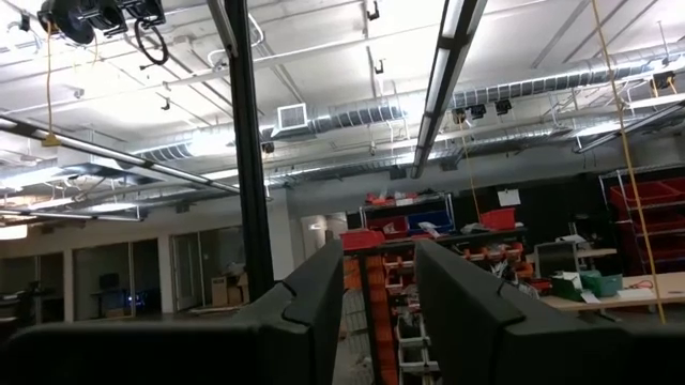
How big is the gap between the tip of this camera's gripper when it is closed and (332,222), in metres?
5.14

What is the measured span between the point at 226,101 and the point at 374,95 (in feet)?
5.45

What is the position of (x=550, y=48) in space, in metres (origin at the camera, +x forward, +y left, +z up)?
(3.522, -2.136, 1.503)

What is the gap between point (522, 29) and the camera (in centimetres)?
319.8

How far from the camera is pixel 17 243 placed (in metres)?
5.29

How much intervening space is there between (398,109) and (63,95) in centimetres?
333.2

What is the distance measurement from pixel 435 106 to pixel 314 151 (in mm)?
2541

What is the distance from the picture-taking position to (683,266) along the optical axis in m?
3.42

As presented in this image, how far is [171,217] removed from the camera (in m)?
5.44

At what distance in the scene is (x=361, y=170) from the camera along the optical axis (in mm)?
5125

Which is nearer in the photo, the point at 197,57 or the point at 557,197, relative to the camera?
the point at 197,57

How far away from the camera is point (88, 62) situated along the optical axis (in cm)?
287.9

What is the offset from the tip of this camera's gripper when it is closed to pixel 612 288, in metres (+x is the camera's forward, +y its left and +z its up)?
(1.823, -1.516, -0.518)

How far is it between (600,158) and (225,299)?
5886 mm

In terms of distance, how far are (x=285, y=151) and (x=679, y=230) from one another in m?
4.63

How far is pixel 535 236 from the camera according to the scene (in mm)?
4451

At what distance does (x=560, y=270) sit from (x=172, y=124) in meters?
4.54

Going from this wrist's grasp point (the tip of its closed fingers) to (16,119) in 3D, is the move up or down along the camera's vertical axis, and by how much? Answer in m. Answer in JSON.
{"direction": "up", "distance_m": 0.516}

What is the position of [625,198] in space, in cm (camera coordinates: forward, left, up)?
(380.5, -315.0, -5.1)

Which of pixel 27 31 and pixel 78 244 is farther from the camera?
pixel 78 244

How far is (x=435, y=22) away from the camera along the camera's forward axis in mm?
2958

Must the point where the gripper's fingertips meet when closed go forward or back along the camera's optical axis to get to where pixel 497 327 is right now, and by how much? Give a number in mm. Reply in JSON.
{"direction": "back", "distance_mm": 52}

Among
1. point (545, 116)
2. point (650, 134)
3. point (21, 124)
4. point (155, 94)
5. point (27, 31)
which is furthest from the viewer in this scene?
point (650, 134)

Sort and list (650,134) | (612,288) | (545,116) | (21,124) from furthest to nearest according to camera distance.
1. (650,134)
2. (545,116)
3. (21,124)
4. (612,288)

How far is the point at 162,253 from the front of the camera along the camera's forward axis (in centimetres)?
523.4

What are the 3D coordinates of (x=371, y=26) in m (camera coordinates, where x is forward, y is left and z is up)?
(2.933, -0.237, 1.437)

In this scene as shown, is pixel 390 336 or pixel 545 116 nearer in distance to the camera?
pixel 390 336
